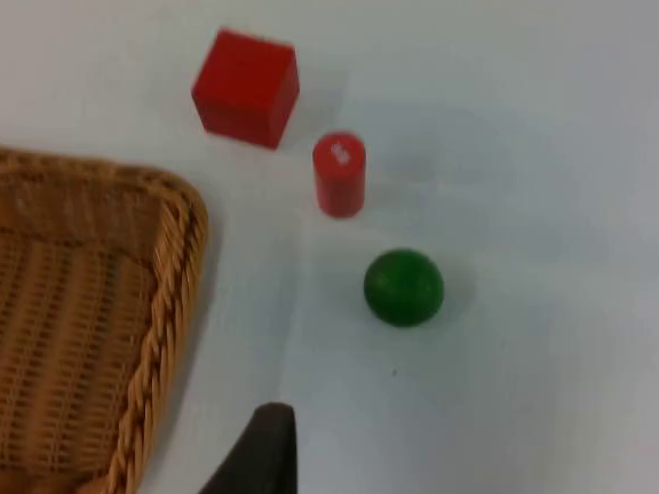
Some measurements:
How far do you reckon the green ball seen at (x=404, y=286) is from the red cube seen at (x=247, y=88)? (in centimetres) roughly 14.8 cm
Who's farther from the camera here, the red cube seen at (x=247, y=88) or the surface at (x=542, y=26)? the surface at (x=542, y=26)
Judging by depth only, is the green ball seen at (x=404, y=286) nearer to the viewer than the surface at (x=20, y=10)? yes
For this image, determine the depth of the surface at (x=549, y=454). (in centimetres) roughly 36.7 cm
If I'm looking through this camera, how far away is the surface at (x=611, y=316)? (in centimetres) roughly 39.5 cm
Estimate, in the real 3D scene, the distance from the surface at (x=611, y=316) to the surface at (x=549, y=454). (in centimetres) roughly 8.7 cm
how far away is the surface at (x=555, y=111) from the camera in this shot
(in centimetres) roughly 45.1 cm
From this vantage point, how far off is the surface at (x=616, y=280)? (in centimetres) roughly 40.4 cm
